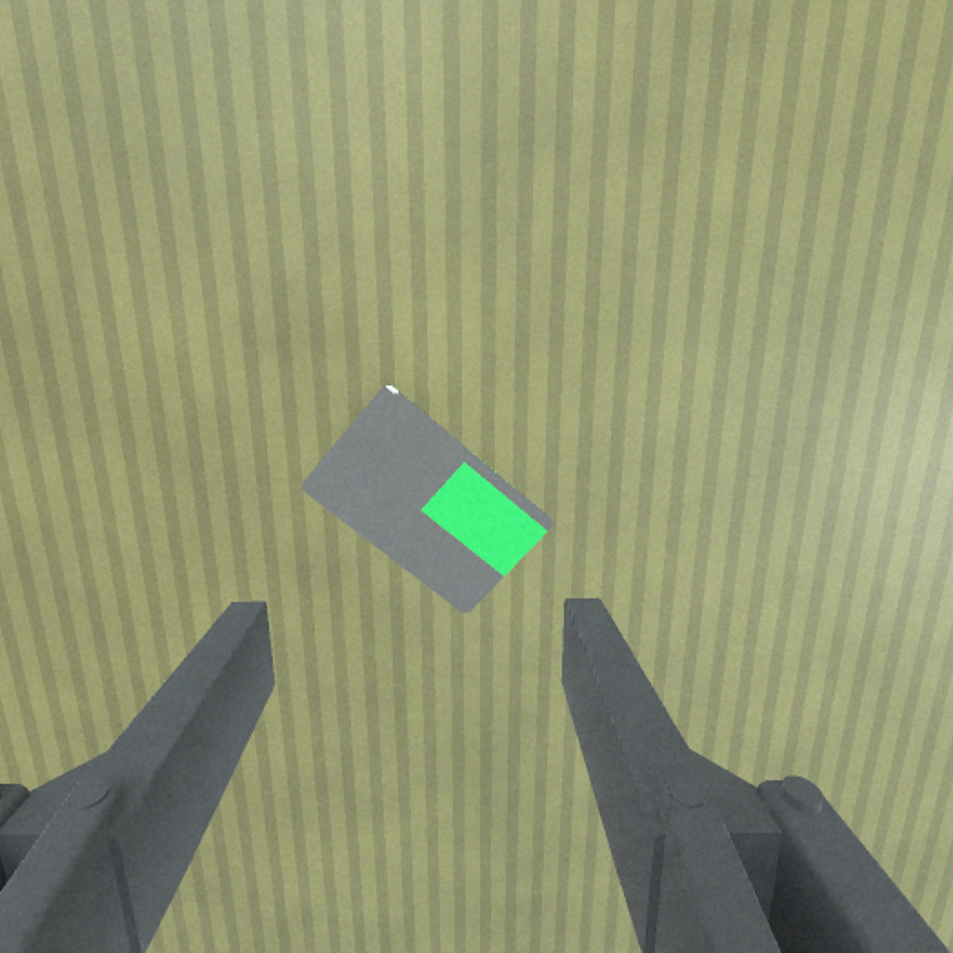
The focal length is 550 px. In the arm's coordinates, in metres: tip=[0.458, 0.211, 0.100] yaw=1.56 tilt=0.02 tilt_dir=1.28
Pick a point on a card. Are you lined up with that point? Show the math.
Card: at (426, 501)
Where the gripper would land: (425, 509)
Offset right in the image ≈ 0.000 m
Offset up in the image ≈ 0.003 m
Image right, in the arm's axes = (cos(yaw), sin(yaw)) = (cos(1.56), sin(1.56)) = (0.011, 1.000)
Image up, in the arm's axes = (-sin(yaw), cos(yaw)) = (-1.000, 0.011)
Move = offset right × image right + offset up × image up = 0.000 × (0.011, 1.000) + 0.003 × (-1.000, 0.011) = (-0.003, 0.000) m
New position = tip + move = (0.458, 0.211) + (-0.003, 0.000) = (0.455, 0.211) m
Length of the move = √((-0.003)² + 0.000²) = 0.003 m
Lined up (within 0.02 m)? 0.003 < 0.02, so yes
